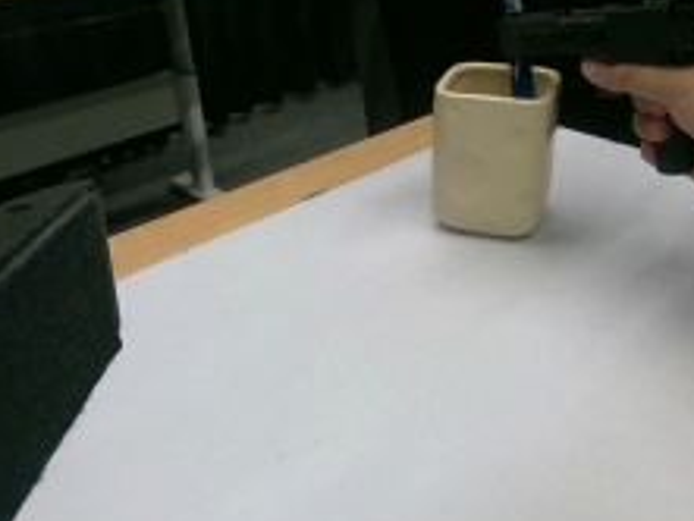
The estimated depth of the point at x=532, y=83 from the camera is 46.3 centimetres.
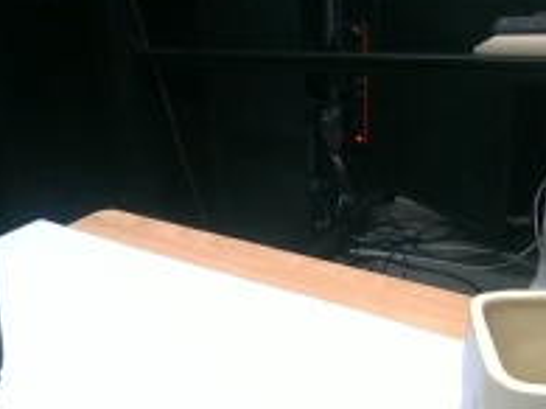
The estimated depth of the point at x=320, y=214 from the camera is 186.1 centimetres.
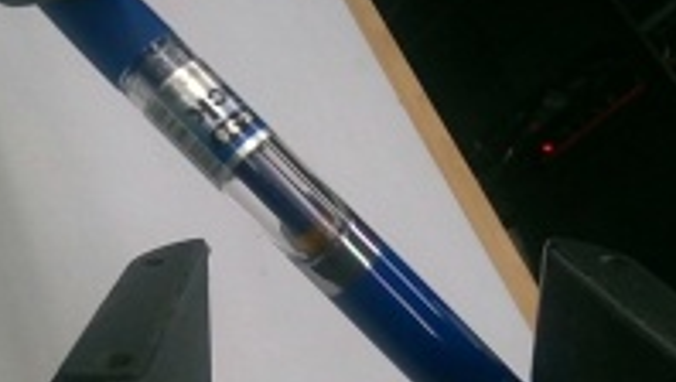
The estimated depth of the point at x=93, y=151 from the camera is 28.2 centimetres.
